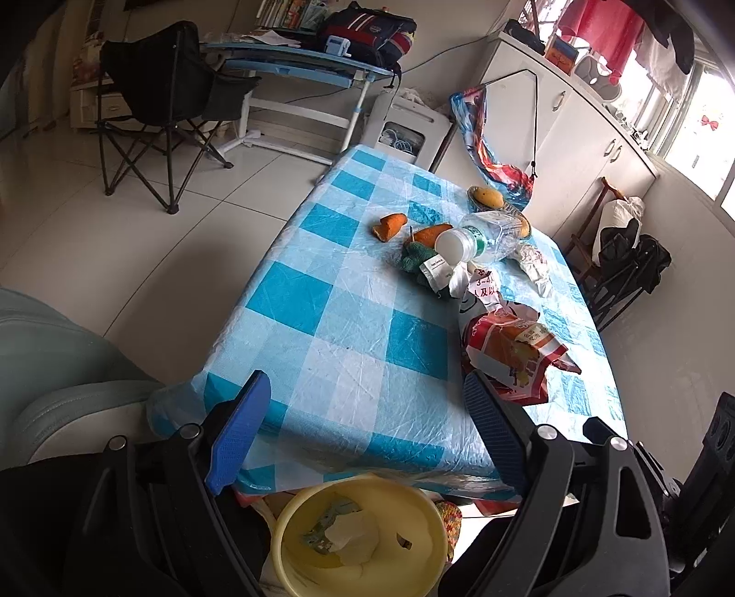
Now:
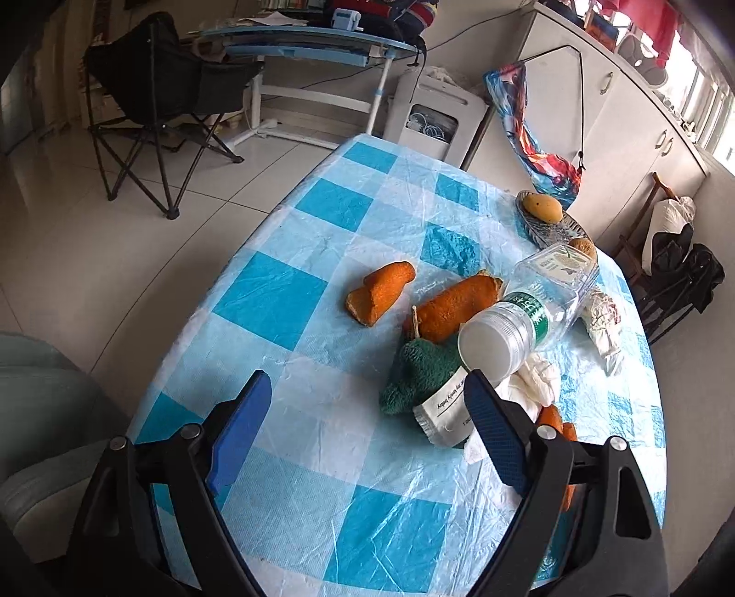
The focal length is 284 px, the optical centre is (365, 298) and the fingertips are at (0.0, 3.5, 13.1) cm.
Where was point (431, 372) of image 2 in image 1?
[425, 252]
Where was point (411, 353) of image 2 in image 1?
[413, 245]
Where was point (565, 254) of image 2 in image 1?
[497, 214]
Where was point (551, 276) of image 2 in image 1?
[485, 220]
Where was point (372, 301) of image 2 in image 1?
[388, 227]
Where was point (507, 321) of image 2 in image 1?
[462, 233]
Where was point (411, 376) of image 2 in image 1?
[415, 253]
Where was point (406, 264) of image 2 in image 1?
[402, 214]
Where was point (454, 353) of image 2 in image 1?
[434, 250]
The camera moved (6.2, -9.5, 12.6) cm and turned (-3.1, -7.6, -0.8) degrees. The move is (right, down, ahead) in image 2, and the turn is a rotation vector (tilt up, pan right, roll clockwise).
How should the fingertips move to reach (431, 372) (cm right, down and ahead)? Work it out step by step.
Match in image 1: (425, 252)
Lens distortion: small
Without the rotation = (425, 252) rotated by (3.1, 7.6, 0.8) degrees = (467, 235)
Disparity in y = 235 - 372 = -137 px
Pixels from centre = 235 - 298 = -63 px
Depth = (focal length * move down - pixels from centre * move ahead) / disparity = (284 * (-9.5) - (-63) * 12.6) / (-137) = (-2698 - (-793.8)) / (-137) = -1904.2 / (-137) = 13.9 cm
Right of the camera ~ 3.3 cm
Down from the camera ~ 3.8 cm
Offset = (right, down, depth) - fingertips = (3.3, 3.8, 13.9) - (0.0, 3.5, 13.1) = (3.3, 0.3, 0.8) cm
Between the fingers? maybe
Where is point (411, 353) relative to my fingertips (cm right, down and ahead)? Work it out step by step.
Match in image 1: (413, 245)
Lens distortion: small
Without the rotation = (413, 245) rotated by (3.1, 7.6, 0.8) degrees = (455, 228)
Disparity in y = 228 - 353 = -125 px
Pixels from centre = 228 - 298 = -70 px
Depth = (focal length * move down - pixels from centre * move ahead) / disparity = (284 * (-9.5) - (-70) * 12.6) / (-125) = (-2698 - (-882)) / (-125) = -1816 / (-125) = 14.5 cm
Right of the camera = (x - centre x) * depth / focal length = (411 - 365) * 14.5 / 284 = 2.3 cm
Down from the camera = (y - centre y) * depth / focal length = (353 - 298) * 14.5 / 284 = 2.8 cm
Offset = (right, down, depth) - fingertips = (2.3, 2.8, 14.5) - (0.0, 3.5, 13.1) = (2.3, -0.7, 1.4) cm
Between the fingers? no
